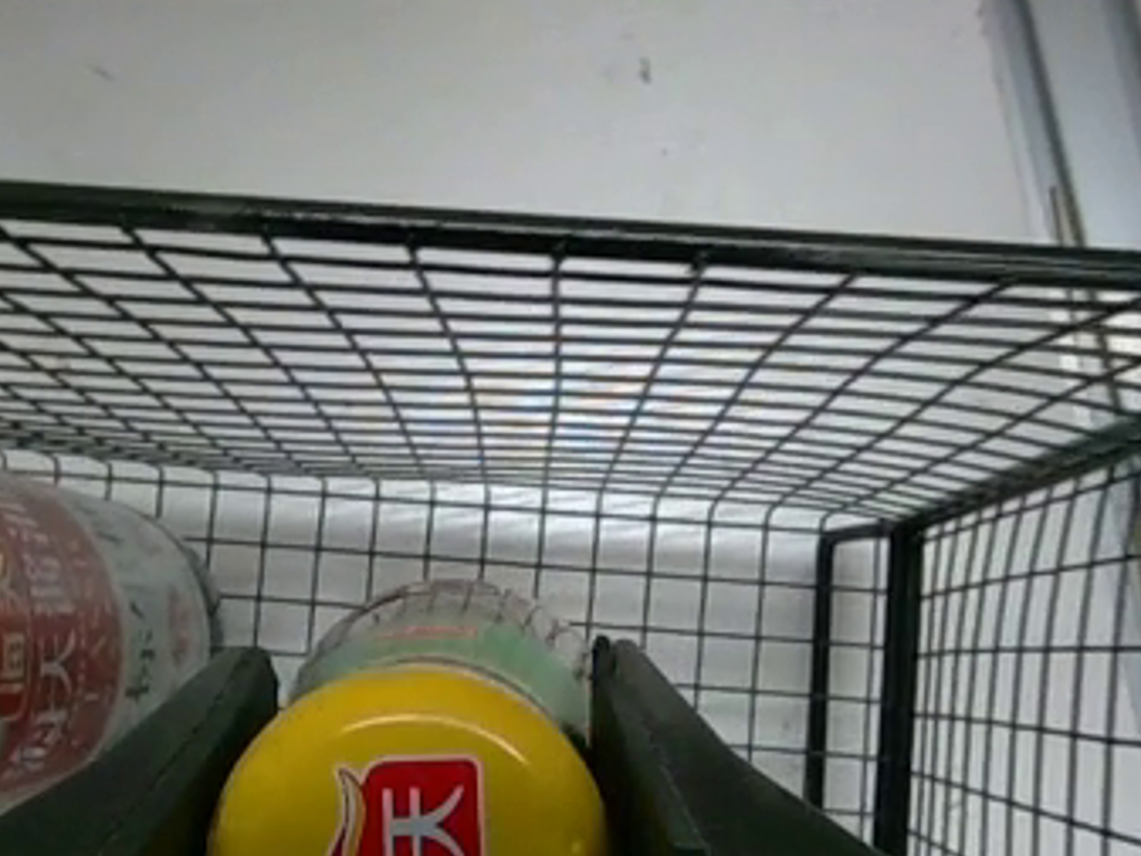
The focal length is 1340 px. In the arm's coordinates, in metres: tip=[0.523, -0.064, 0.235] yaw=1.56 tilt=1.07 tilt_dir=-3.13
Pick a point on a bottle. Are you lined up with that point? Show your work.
Bottle: pixel (404, 847)
Where the gripper would land if lowered vertically: (437, 672)
Offset right in the picture ≈ 0.000 m
Offset up in the picture ≈ -0.016 m
Picture right, in the arm's axes = (cos(yaw), sin(yaw)) = (cos(1.56), sin(1.56)) = (0.011, 1.000)
Picture up, in the arm's axes = (-sin(yaw), cos(yaw)) = (-1.000, 0.011)
Move = offset right · picture right + offset up · picture up = 0.000 · (0.011, 1.000) + (-0.016) · (-1.000, 0.011) = (0.016, 0.000) m
New position = tip + move = (0.523, -0.064) + (0.016, 0.000) = (0.539, -0.064) m
Length of the move = √(0.016² + 0.000²) = 0.016 m
Lined up (within 0.02 m)? 0.016 < 0.02, so yes
